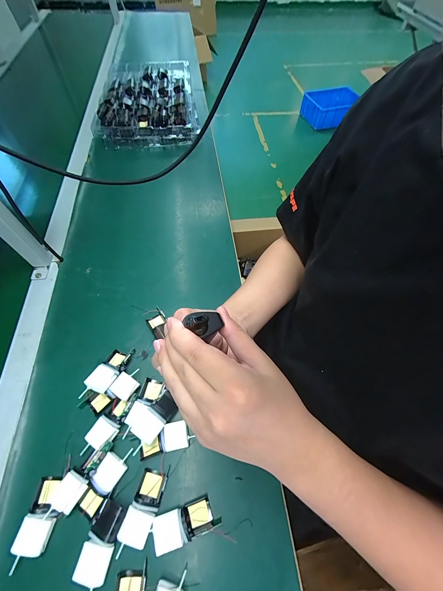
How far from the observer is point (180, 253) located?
21.74 inches

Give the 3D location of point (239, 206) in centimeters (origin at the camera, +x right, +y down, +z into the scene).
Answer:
(12.8, -62.3, 168.6)

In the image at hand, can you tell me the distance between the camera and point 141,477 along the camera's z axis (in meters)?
0.349

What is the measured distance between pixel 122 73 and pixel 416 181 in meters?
1.163

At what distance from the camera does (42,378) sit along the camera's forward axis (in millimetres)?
416

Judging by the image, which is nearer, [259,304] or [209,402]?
[209,402]

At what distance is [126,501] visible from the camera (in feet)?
1.084

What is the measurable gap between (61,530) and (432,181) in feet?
1.807

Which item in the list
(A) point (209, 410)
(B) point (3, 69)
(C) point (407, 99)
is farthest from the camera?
(B) point (3, 69)

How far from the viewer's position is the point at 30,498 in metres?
0.332

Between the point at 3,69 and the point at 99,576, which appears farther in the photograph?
the point at 3,69

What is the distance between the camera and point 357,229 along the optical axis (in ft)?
0.760

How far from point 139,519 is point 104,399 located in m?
0.170

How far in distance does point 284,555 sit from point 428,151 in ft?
1.554

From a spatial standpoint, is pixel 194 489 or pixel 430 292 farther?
pixel 194 489

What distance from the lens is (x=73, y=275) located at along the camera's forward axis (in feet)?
1.713

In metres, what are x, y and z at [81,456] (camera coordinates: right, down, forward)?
(-0.206, 0.236, 0.353)

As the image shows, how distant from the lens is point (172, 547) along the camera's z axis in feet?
1.001

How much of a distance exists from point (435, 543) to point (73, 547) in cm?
39.5

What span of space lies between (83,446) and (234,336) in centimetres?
32.2

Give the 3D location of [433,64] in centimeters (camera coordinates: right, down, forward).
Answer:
(16.4, -17.8, 18.6)

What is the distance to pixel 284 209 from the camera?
42.7 centimetres

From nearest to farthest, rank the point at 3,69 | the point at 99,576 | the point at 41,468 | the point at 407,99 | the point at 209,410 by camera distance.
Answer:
1. the point at 209,410
2. the point at 407,99
3. the point at 99,576
4. the point at 41,468
5. the point at 3,69
